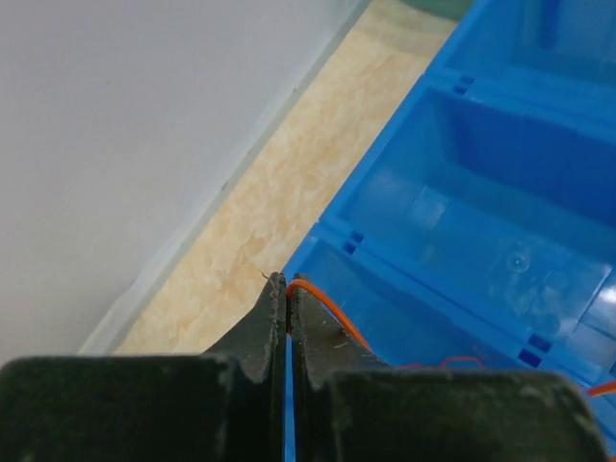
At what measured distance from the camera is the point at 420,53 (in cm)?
50.0

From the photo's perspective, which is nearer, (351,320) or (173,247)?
(351,320)

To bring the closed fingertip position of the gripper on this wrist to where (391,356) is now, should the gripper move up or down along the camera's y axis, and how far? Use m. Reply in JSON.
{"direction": "down", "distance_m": 0.093}

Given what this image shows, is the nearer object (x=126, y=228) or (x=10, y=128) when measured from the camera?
(x=10, y=128)

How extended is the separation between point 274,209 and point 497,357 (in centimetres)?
29.7

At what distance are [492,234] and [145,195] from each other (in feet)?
1.231

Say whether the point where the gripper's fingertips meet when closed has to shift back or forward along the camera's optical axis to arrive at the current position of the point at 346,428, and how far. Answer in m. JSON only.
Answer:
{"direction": "back", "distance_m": 0.117}

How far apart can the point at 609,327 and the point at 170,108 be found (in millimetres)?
455

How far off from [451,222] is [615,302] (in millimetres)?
140

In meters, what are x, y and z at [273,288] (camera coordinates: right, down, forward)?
(-0.010, 0.017, 0.124)

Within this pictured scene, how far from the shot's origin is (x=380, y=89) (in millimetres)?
502

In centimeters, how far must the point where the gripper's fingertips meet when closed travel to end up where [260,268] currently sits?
32.6

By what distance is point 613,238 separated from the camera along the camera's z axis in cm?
34.5

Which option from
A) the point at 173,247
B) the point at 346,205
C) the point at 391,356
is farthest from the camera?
the point at 173,247

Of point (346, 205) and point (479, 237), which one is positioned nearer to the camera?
point (346, 205)

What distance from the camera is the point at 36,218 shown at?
401mm

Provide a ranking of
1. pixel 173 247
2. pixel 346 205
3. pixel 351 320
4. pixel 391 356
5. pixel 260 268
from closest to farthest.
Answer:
1. pixel 346 205
2. pixel 391 356
3. pixel 351 320
4. pixel 260 268
5. pixel 173 247

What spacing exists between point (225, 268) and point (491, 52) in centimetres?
35.6

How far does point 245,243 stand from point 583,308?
0.335m

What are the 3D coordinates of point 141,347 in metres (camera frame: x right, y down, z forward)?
(-0.201, 0.141, 0.493)

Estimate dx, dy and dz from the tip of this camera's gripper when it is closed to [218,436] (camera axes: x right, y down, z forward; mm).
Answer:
(-1, -3, -116)

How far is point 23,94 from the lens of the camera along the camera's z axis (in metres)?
0.346

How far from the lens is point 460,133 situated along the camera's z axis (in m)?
0.369

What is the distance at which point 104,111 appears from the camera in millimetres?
403

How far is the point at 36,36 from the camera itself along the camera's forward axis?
334mm

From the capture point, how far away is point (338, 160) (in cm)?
48.6

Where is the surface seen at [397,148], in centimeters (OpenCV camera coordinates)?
(7.4, -6.9, 35.0)
